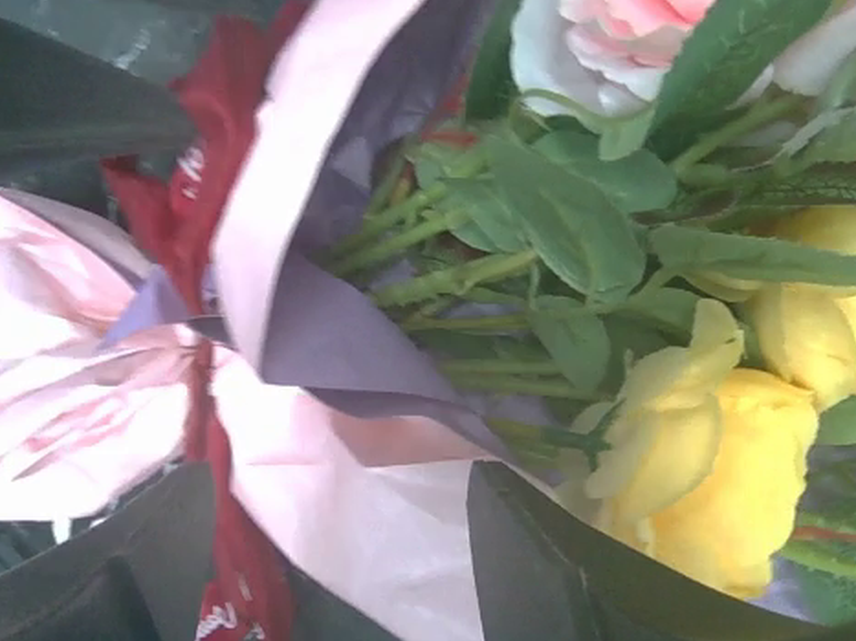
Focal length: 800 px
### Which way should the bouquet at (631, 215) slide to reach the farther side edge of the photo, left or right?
left

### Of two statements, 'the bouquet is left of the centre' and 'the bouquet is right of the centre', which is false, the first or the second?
the first

